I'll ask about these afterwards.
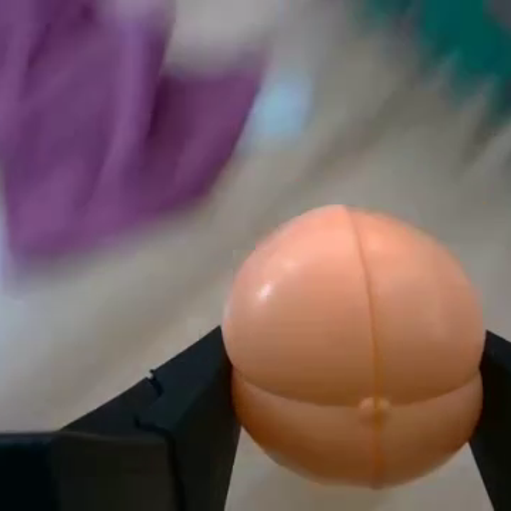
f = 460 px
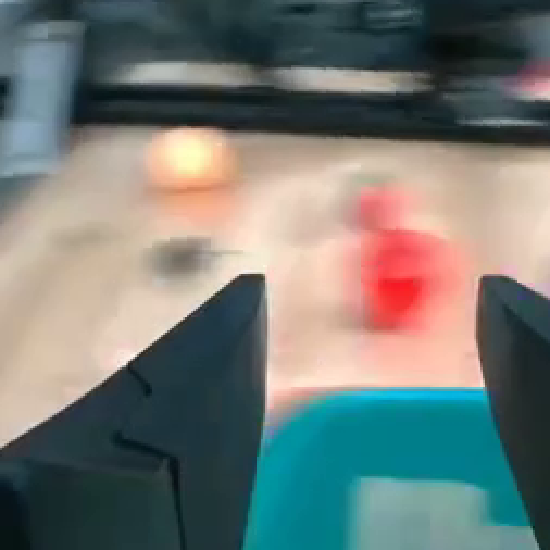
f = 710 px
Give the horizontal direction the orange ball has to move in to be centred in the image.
right

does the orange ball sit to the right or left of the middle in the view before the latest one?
right

